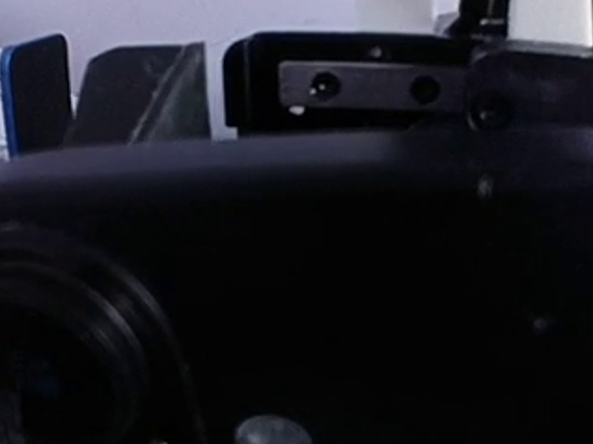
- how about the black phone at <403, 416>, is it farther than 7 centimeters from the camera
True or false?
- False.
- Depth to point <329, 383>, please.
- It's 4.1 centimeters away.
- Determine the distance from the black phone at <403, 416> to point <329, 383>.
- That's roughly 0.6 centimeters.
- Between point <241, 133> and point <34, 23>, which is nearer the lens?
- Closer: point <241, 133>
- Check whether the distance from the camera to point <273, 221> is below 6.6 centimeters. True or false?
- True.
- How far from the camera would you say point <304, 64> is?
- It's 12.5 centimeters away.
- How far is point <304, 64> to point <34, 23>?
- They're about 64.0 centimeters apart.
